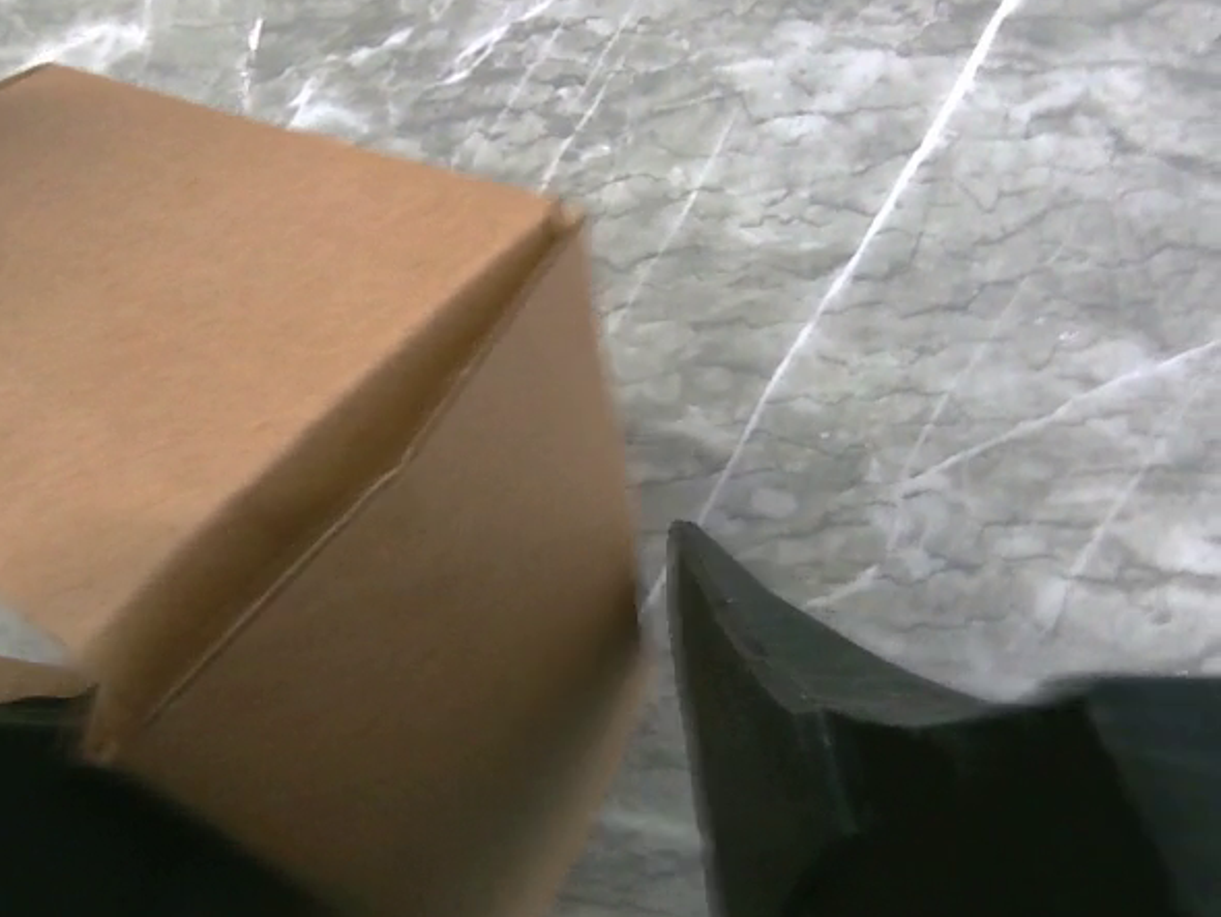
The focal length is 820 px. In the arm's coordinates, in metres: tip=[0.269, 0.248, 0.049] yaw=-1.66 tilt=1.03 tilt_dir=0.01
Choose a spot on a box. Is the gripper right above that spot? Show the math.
Box: at (257, 417)
Spot straight below the gripper: (544, 543)
Error right in the image ≈ 0.000 m
Error up in the image ≈ 0.007 m
Image right, in the arm's axes = (cos(yaw), sin(yaw)) = (cos(-1.66), sin(-1.66)) = (-0.089, -0.996)
Image up, in the arm's axes = (-sin(yaw), cos(yaw)) = (0.996, -0.089)
Move = error right × image right + error up × image up = 0.000 × (-0.089, -0.996) + 0.007 × (0.996, -0.089) = (0.007, -0.001) m
Goal = tip + move = (0.269, 0.248) + (0.007, -0.001) = (0.276, 0.247) m
Length of the move = √(0.007² + (-0.001)²) = 0.007 m
Lined up (within 0.02 m)? 0.007 < 0.02, so yes
